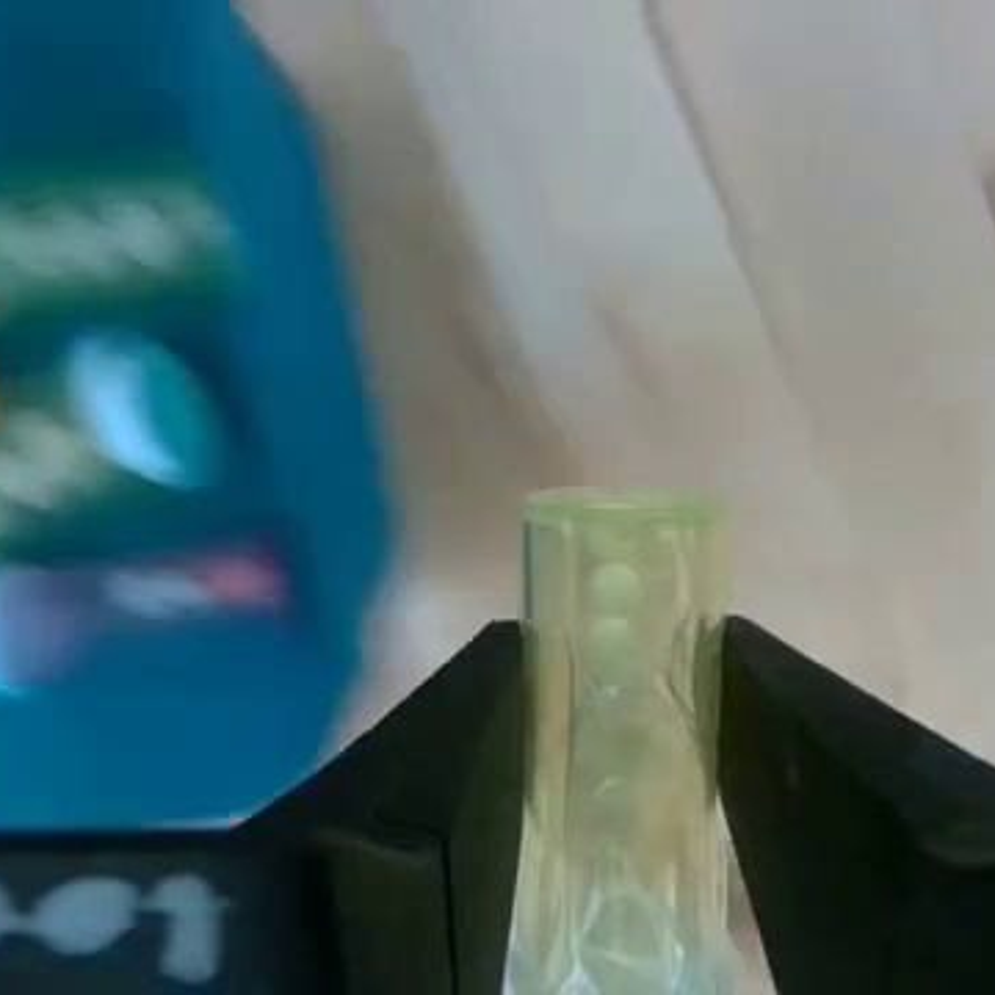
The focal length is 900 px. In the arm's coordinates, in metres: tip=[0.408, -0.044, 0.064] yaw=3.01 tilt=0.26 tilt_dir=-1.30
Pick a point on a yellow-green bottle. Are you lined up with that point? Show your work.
Yellow-green bottle: pixel (623, 722)
Where the gripper would land: (629, 662)
Offset right in the image: about 0.000 m
Offset up in the image: about -0.005 m
Image right, in the arm's axes = (cos(yaw), sin(yaw)) = (cos(3.01), sin(3.01)) = (-0.991, 0.131)
Image up, in the arm's axes = (-sin(yaw), cos(yaw)) = (-0.131, -0.991)
Move = offset right * image right + offset up * image up = 0.000 * (-0.991, 0.131) + (-0.005) * (-0.131, -0.991) = (0.001, 0.005) m
Target = tip + move = (0.408, -0.044) + (0.001, 0.005) = (0.409, -0.039) m
Length of the move = sqrt(0.001^2 + 0.005^2) = 0.005 m
Lined up (within 0.02 m)? 0.005 < 0.02, so yes
